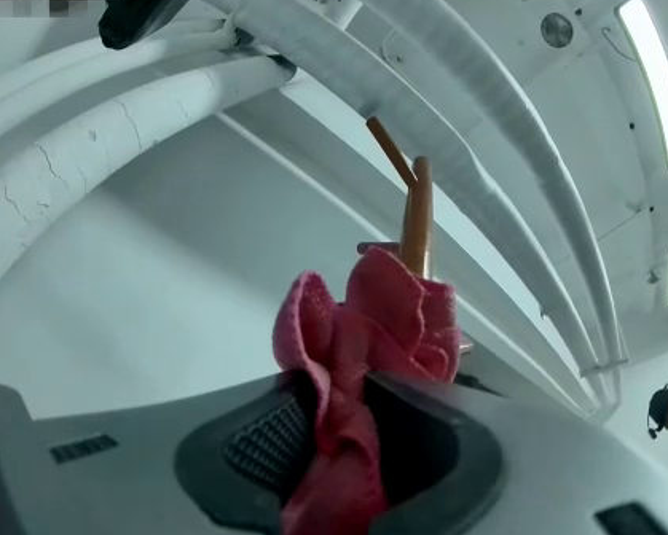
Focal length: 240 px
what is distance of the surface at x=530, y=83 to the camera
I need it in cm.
104.6
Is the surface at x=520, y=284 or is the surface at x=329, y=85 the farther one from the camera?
surface at x=520, y=284
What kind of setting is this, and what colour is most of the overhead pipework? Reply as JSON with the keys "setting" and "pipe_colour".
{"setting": "indoors, looking up towards a ceiling", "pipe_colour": "white"}
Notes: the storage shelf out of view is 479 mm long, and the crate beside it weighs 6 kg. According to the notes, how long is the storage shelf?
479 mm
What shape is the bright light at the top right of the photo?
It is a long, narrow strip.
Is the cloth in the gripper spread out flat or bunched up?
The cloth is bunched up between the gripper's jaws.
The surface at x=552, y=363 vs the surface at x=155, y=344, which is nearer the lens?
surface at x=155, y=344
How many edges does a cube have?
12 edges
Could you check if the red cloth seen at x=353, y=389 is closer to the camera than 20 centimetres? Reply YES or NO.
YES
